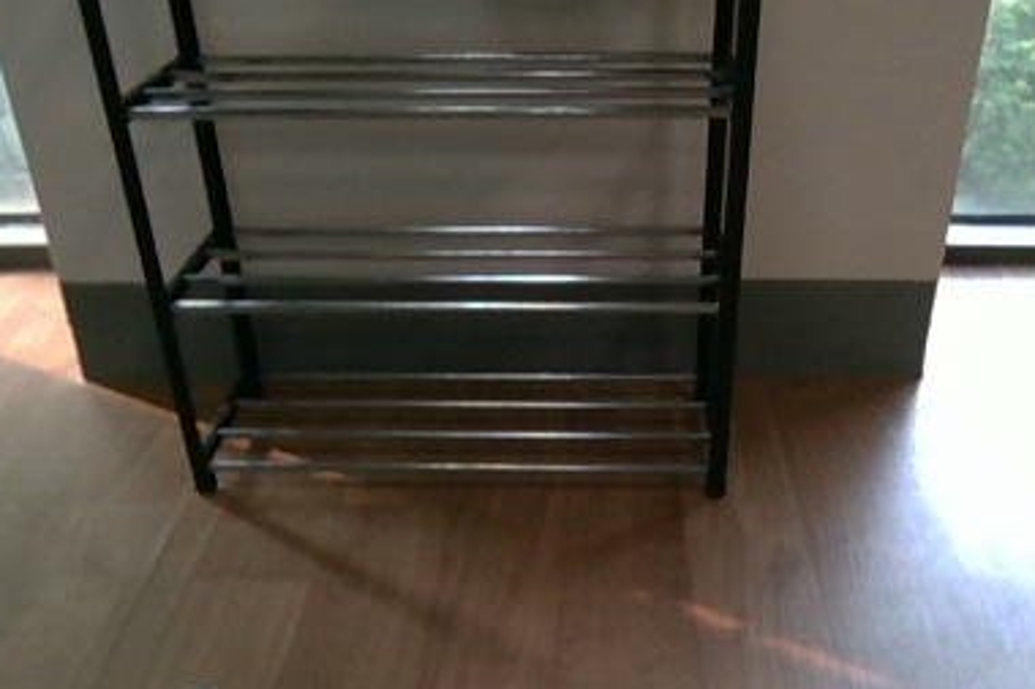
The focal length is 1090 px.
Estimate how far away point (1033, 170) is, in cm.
150.9
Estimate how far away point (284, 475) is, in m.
1.066
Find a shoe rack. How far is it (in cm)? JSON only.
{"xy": [513, 420], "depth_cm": 117.0}
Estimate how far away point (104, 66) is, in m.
0.863
